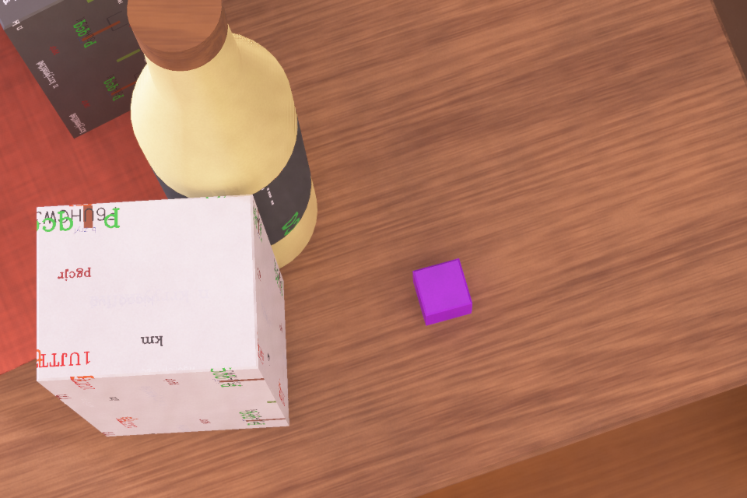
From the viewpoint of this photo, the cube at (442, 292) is 720 millimeters away.
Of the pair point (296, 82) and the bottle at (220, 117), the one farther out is point (296, 82).
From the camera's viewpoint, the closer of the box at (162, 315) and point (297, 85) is the box at (162, 315).
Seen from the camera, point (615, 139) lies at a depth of 757 millimeters.
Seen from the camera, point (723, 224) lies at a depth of 745 millimeters.
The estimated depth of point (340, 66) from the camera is 771 millimeters.
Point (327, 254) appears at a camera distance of 748 millimeters.
